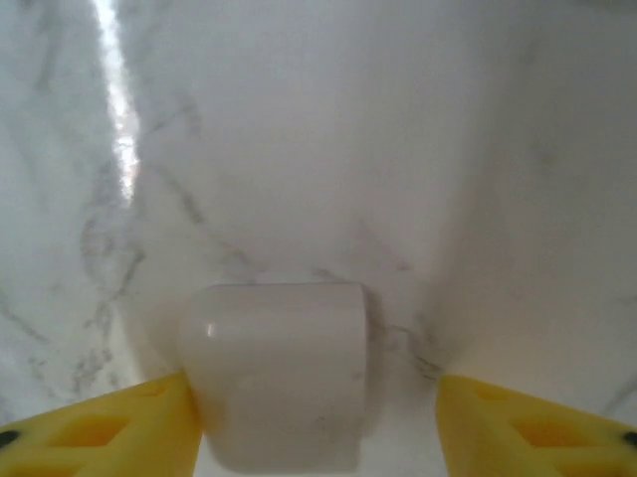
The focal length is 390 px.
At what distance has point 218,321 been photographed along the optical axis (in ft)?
0.236

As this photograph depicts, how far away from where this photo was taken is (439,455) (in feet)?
0.359

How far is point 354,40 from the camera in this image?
0.055m

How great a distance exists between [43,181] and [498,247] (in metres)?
0.081

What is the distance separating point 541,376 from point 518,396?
0.82 inches

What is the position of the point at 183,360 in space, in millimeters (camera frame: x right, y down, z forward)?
(-27, 24, 77)

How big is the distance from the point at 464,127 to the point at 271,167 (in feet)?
0.102

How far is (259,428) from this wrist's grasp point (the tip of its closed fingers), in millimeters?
17

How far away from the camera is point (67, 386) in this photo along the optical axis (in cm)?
9.3

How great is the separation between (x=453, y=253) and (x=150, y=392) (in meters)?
0.066

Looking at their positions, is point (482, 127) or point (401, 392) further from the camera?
point (401, 392)

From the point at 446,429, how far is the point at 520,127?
2.54 inches

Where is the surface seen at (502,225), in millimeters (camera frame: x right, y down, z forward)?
(33, -3, 70)

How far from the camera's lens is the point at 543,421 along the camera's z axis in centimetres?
7.0

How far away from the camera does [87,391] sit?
94 mm

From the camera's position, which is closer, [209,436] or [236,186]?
[236,186]

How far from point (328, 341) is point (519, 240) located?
40 millimetres

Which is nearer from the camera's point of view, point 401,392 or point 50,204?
point 50,204

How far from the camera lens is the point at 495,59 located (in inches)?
2.20

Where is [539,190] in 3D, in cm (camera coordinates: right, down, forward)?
(3.8, -0.9, 6.7)

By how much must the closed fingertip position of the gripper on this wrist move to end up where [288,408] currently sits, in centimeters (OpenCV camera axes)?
(-0.7, -0.2, -1.3)

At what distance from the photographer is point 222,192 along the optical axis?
0.218 ft

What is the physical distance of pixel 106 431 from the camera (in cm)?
7.2

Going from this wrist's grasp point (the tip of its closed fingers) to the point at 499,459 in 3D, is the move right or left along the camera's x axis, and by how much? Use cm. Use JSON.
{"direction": "right", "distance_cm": 2.8}
